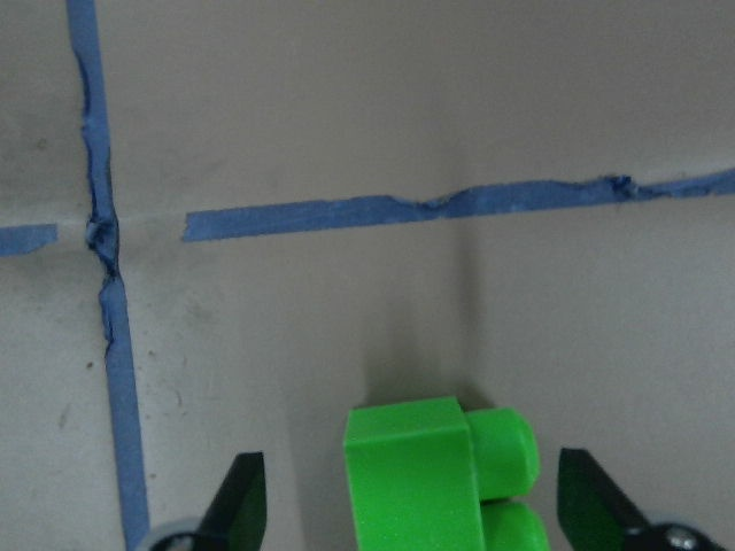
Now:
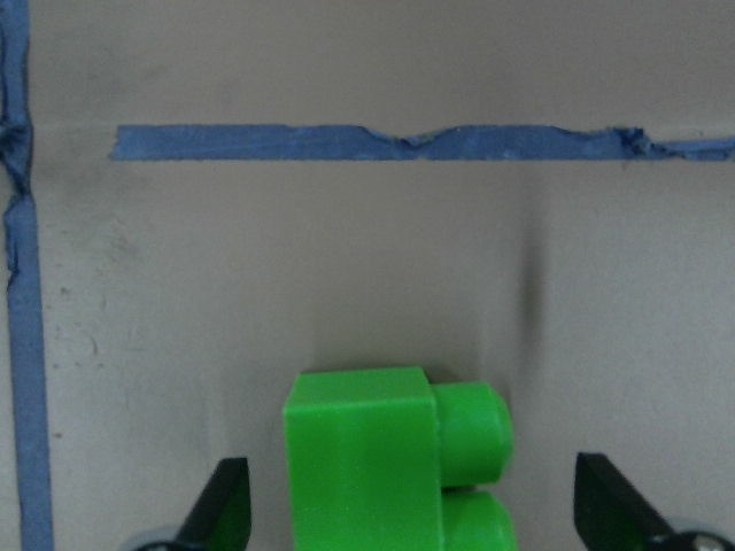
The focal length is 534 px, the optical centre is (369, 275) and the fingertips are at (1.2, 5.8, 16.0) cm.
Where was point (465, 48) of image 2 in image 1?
[471, 122]
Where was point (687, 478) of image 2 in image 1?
[700, 479]
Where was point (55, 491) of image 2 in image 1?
[153, 523]
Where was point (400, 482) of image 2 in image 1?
[444, 499]
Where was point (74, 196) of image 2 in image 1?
[154, 274]
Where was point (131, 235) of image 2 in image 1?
[203, 303]
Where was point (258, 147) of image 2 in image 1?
[303, 220]
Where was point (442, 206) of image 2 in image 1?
[462, 256]
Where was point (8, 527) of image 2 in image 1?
out of view
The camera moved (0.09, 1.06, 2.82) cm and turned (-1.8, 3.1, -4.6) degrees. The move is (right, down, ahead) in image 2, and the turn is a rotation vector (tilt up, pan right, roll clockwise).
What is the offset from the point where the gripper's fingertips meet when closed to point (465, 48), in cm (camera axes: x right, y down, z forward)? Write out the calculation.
In image 1: (471, 122)
Lens distortion: small
With the camera's turn undone = (471, 122) rotated by (1.8, -3.1, 4.6) degrees = (455, 113)
Disparity in y = 113 - 48 = 65 px
Pixels from centre = 113 - 275 = -162 px
Depth = (focal length · move down - pixels from centre · move ahead) / disparity = (534 · 1.06 - (-162) · 2.82) / 65 = (566.04 - (-456.84)) / 65 = 1022.88 / 65 = 15.7 cm
Right of the camera = (x - centre x) · depth / focal length = (465 - 369) · 15.7 / 534 = 2.8 cm
Down from the camera = (y - centre y) · depth / focal length = (48 - 275) · 15.7 / 534 = -6.7 cm
Offset = (right, down, depth) - fingertips = (2.8, -6.7, 15.7) - (1.2, 5.8, 16.0) = (1.6, -12.5, -0.3) cm
Between the fingers? no
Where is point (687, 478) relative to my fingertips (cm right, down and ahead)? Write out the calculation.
In image 1: (700, 479)
Lens distortion: small
With the camera's turn undone = (700, 479) rotated by (1.8, -3.1, 4.6) degrees = (642, 478)
Disparity in x = 642 - 687 = -45 px
Pixels from centre = 642 - 369 = 273 px
Depth = (focal length · move right - pixels from centre · move ahead) / disparity = (534 · 0.09 - 273 · 2.82) / (-45) = (48.06 - 769.86) / (-45) = -721.8 / (-45) = 16.0 cm
Right of the camera = (x - centre x) · depth / focal length = (687 - 369) · 16.0 / 534 = 9.5 cm
Down from the camera = (y - centre y) · depth / focal length = (478 - 275) · 16.0 / 534 = 6.1 cm
Offset = (right, down, depth) - fingertips = (9.5, 6.1, 16.0) - (1.2, 5.8, 16.0) = (8.3, 0.3, 0.0) cm
Between the fingers? no
